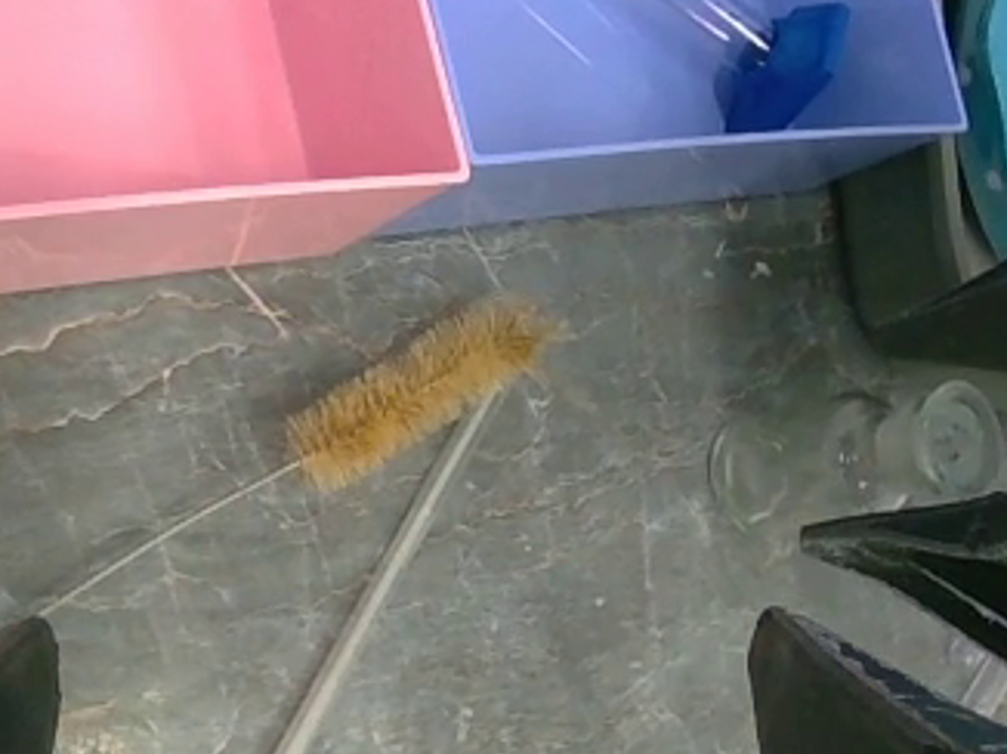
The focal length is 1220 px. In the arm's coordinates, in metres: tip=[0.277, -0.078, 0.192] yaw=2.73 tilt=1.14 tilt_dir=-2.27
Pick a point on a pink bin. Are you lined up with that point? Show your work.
Pink bin: pixel (106, 4)
Going straight down, the gripper lands at: (26, 684)
Gap right in the image ≈ 0.009 m
Gap up in the image ≈ 0.184 m
Image right, in the arm's axes = (cos(yaw), sin(yaw)) = (cos(2.73), sin(2.73)) = (-0.916, 0.400)
Image up, in the arm's axes = (-sin(yaw), cos(yaw)) = (-0.400, -0.916)
Move = gap right * image right + gap up * image up = 0.009 * (-0.916, 0.400) + 0.184 * (-0.400, -0.916) = (-0.082, -0.165) m
Goal = tip + move = (0.277, -0.078) + (-0.082, -0.165) = (0.195, -0.243) m
Length of the move = sqrt((-0.082)^2 + (-0.165)^2) = 0.184 m
Lined up (within 0.02 m)? 0.184 >= 0.02, so no
